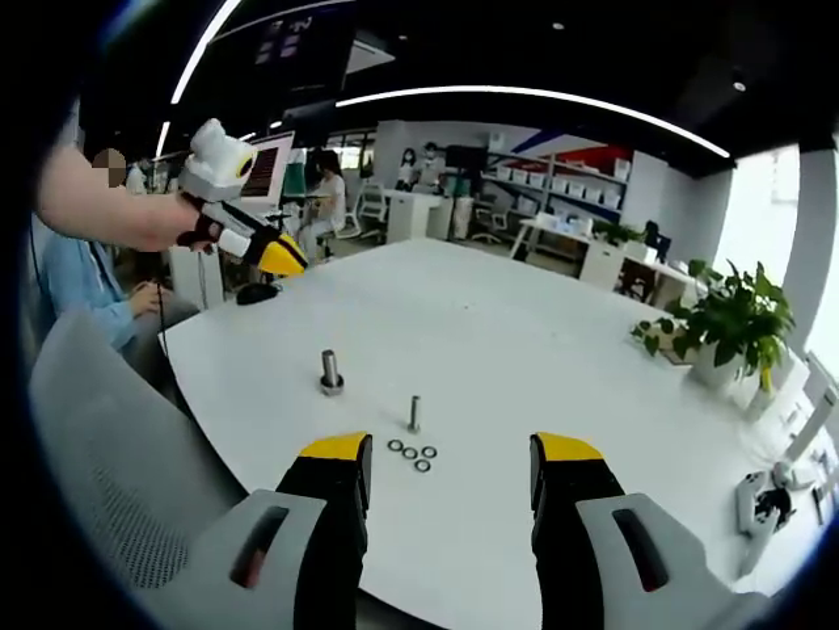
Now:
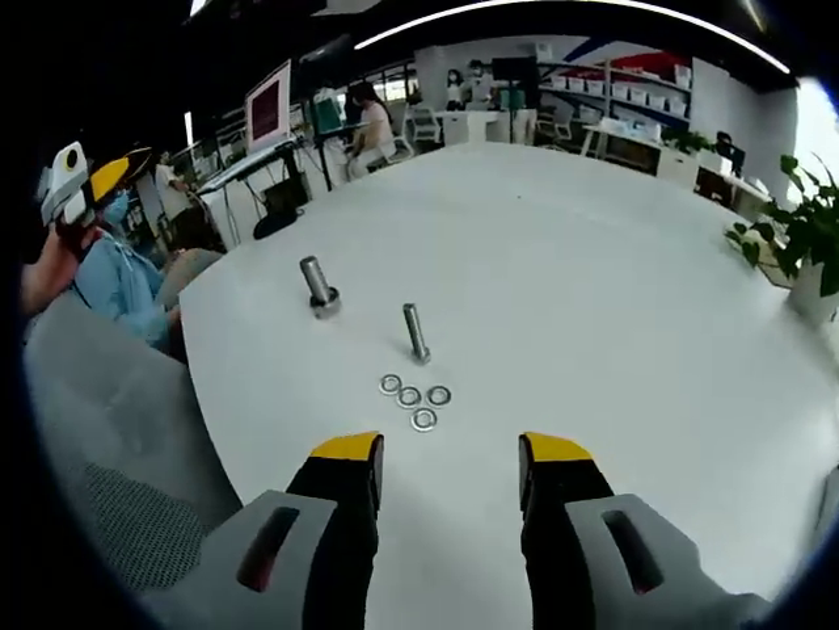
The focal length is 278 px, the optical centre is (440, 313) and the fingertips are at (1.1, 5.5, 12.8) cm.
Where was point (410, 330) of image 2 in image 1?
[413, 413]
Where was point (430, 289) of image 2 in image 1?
[414, 374]
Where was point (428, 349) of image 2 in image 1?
[418, 424]
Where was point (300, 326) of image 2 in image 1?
[310, 401]
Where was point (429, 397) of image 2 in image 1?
[424, 454]
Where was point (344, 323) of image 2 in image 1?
[348, 401]
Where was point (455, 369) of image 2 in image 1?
[443, 436]
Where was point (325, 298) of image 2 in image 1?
[334, 383]
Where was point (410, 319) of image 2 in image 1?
[415, 406]
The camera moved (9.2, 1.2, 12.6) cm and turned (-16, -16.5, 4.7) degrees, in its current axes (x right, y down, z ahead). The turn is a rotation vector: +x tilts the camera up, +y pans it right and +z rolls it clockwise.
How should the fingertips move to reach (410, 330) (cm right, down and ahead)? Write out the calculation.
Match in image 1: (413, 413)
Lens distortion: small
Corrected for the turn = (413, 413) rotated by (16, 16.5, -4.7) degrees = (498, 330)
Shift in x = 498 − 410 = 88 px
Pixels from centre = 498 − 440 = 58 px
Depth = (focal length × move right − pixels from centre × move ahead) ÷ shift = (278 × 9.2 − 58 × 12.6) ÷ 88 = (2557.6 − 730.8) ÷ 88 = 1826.8 ÷ 88 = 20.8 cm
Right of the camera = (x − centre x) × depth ÷ focal length = (410 − 440) × 20.8 ÷ 278 = -2.2 cm
Down from the camera = (y − centre y) × depth ÷ focal length = (330 − 313) × 20.8 ÷ 278 = 1.3 cm
From the fingertips = (right, down, depth) − fingertips = (-2.2, 1.3, 20.8) − (1.1, 5.5, 12.8) = (-3.3, -4.2, 8.0) cm
Between the fingers? no
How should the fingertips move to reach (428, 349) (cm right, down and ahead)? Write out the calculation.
Match in image 1: (418, 424)
Lens distortion: small
Corrected for the turn = (418, 424) rotated by (16, 16.5, -4.7) degrees = (504, 340)
Shift in x = 504 − 428 = 76 px
Pixels from centre = 504 − 440 = 64 px
Depth = (focal length × move right − pixels from centre × move ahead) ÷ shift = (278 × 9.2 − 64 × 12.6) ÷ 76 = (2557.6 − 806.4) ÷ 76 = 1751.2 ÷ 76 = 23.0 cm
Right of the camera = (x − centre x) × depth ÷ focal length = (428 − 440) × 23.0 ÷ 278 = -1.0 cm
Down from the camera = (y − centre y) × depth ÷ focal length = (349 − 313) × 23.0 ÷ 278 = 3.0 cm
From the fingertips = (right, down, depth) − fingertips = (-1.0, 3.0, 23.0) − (1.1, 5.5, 12.8) = (-2.1, -2.5, 10.2) cm
Between the fingers? no
